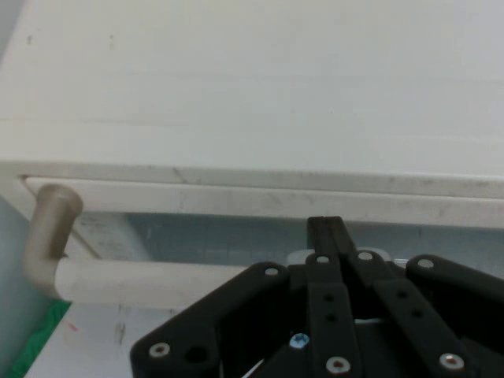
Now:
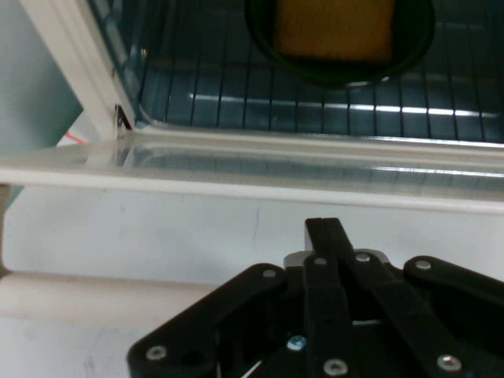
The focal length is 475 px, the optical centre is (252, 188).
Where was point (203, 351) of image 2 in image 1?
on the gripper
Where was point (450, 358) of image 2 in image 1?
on the gripper
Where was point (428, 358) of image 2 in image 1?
on the gripper
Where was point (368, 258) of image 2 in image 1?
on the gripper
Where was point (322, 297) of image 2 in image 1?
on the gripper
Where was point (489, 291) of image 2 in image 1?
on the gripper
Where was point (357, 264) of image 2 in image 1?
on the gripper
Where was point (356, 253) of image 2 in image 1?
on the gripper
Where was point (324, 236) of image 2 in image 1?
on the gripper
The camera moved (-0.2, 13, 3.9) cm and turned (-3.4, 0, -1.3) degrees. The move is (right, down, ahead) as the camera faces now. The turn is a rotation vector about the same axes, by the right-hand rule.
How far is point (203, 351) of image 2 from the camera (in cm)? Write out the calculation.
In image 1: it moves with the camera, so can't triangulate
Depth by eye ≈ 10.5 cm
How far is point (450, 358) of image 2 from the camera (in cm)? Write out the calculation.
In image 1: it moves with the camera, so can't triangulate
Depth by eye ≈ 9.3 cm
